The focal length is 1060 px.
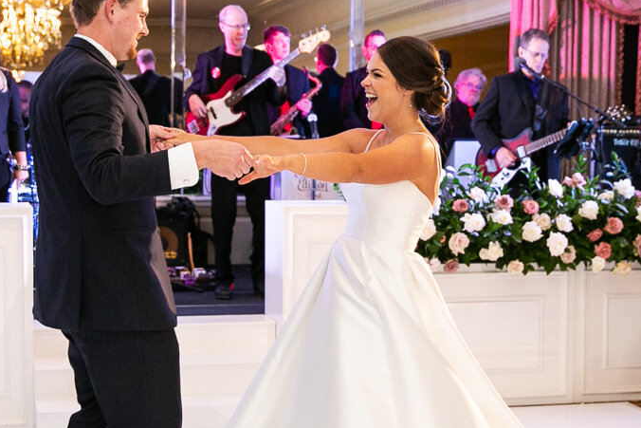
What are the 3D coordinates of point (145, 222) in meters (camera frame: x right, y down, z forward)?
(-0.45, 0.02, 2.66)

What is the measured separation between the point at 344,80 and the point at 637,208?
3.17 meters

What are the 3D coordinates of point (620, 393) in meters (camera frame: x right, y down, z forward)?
(1.58, 0.94, 5.71)

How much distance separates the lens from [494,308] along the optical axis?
5.49m

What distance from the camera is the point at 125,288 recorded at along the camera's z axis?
8.53 feet

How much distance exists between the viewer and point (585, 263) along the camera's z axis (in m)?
5.61

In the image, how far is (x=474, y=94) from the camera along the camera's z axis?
8.35 meters

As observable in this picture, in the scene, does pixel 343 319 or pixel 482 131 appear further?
pixel 482 131

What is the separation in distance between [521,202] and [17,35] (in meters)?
4.72

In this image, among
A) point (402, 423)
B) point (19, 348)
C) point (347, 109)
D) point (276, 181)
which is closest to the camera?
point (402, 423)

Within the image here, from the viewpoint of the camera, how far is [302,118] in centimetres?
738

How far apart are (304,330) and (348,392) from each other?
0.28m

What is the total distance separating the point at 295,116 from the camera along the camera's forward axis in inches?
289

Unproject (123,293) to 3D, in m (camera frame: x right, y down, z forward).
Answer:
(-0.49, 0.20, 2.60)

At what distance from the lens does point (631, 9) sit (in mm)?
9219

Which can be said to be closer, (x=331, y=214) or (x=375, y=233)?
(x=375, y=233)

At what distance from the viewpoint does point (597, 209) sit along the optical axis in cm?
558

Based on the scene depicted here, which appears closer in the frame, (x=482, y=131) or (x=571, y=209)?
(x=571, y=209)

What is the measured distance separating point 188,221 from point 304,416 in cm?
477

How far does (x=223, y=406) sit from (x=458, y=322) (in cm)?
129

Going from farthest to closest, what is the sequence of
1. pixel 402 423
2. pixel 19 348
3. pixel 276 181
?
pixel 276 181, pixel 19 348, pixel 402 423

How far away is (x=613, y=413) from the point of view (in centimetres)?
545

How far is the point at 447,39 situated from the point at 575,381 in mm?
4231
